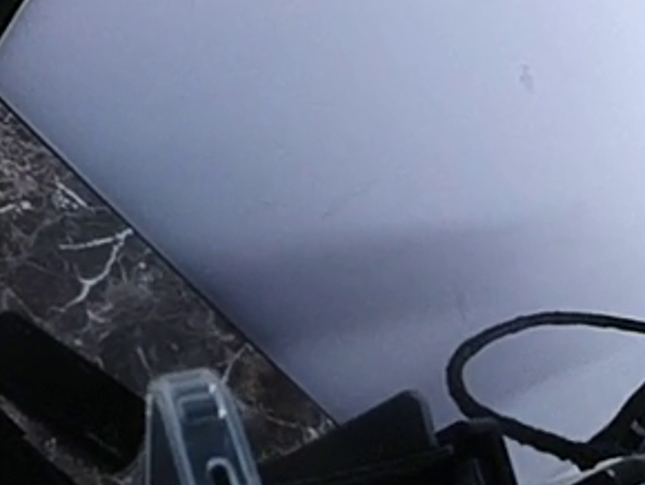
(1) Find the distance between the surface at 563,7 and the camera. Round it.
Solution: About 28 in
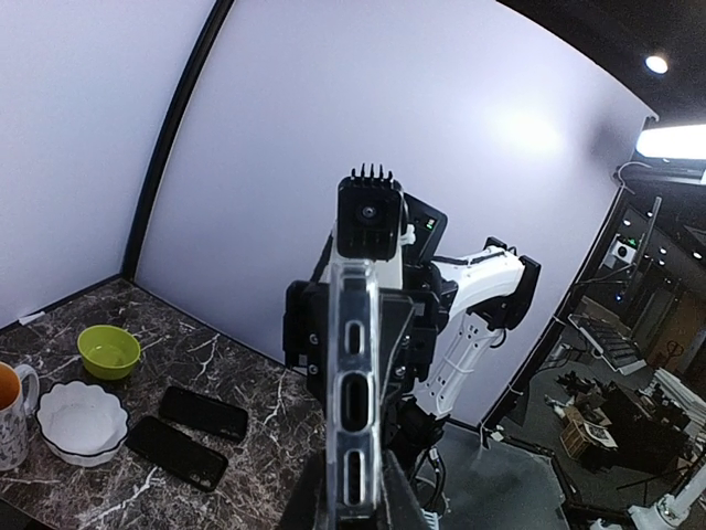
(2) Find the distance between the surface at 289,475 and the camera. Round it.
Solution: About 21 in
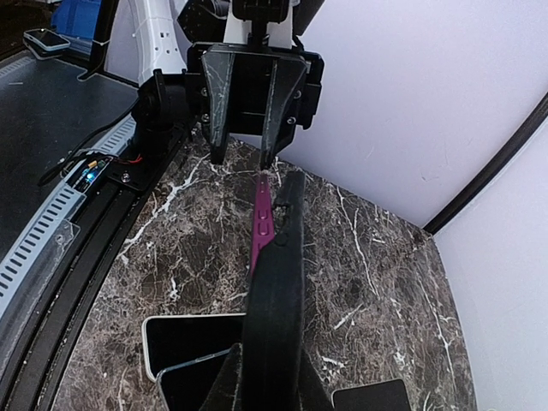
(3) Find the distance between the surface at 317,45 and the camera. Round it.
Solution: About 21 in
